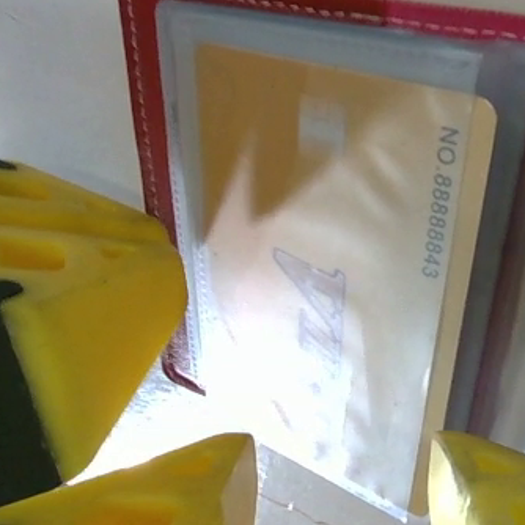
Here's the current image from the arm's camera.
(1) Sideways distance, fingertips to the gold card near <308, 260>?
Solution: 0.6 centimeters to the left, more or less.
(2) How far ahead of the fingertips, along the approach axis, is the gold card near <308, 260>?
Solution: 3.1 centimeters or so.
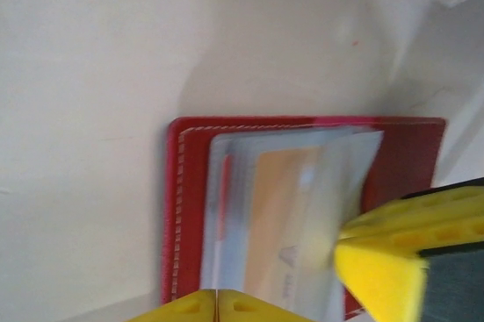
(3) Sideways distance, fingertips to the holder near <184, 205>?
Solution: 0.9 centimeters to the left, more or less.
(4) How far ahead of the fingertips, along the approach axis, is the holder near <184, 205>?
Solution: 1.6 centimeters or so.
